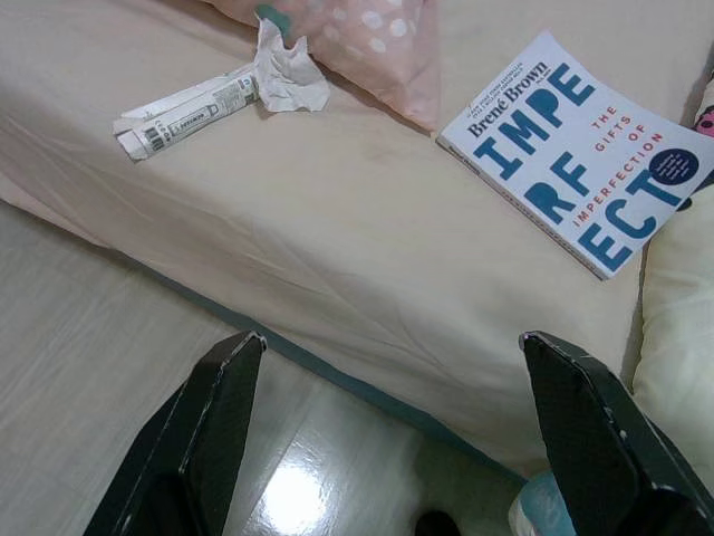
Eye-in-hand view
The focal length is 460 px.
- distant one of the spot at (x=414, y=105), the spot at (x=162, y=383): the spot at (x=162, y=383)
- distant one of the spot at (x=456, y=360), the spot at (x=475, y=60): the spot at (x=475, y=60)
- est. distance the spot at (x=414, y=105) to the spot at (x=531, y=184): 13.1 cm
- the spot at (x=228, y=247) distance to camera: 39.7 cm
